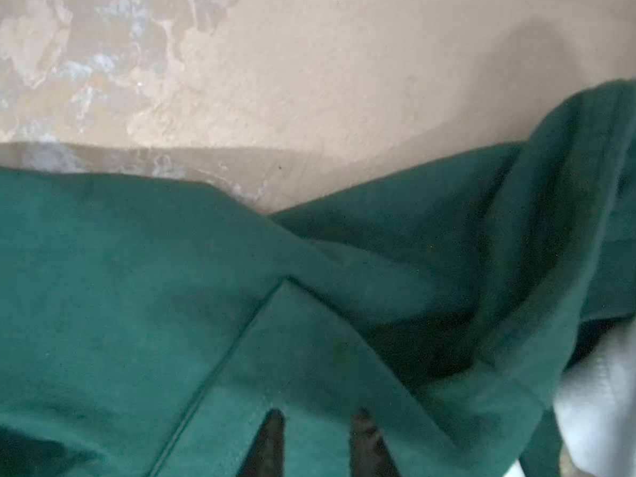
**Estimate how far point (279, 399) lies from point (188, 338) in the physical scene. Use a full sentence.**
Point (188, 338) and point (279, 399) are 1.4 inches apart.

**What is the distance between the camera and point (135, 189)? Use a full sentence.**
Point (135, 189) appears at a camera distance of 4.8 inches.

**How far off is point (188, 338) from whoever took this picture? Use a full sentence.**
In this image, the depth of point (188, 338) is roughly 4.7 inches.

